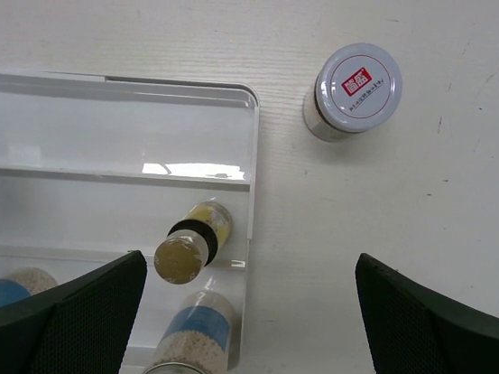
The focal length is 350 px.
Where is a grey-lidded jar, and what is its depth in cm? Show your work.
Position in the image: (353, 95)
Endpoints: (332, 55), (368, 128)
Apparent size = sqrt((368 - 332)^2 + (128 - 55)^2) = 81 px
True size: about 5.8 cm
Depth = focal length * true size / apparent size = 350 * 5.8 / 81 = 25.1 cm
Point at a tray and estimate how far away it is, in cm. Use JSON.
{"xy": [93, 163], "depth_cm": 34.2}
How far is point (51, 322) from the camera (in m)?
0.09
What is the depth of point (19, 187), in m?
0.34
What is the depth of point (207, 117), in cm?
33.9
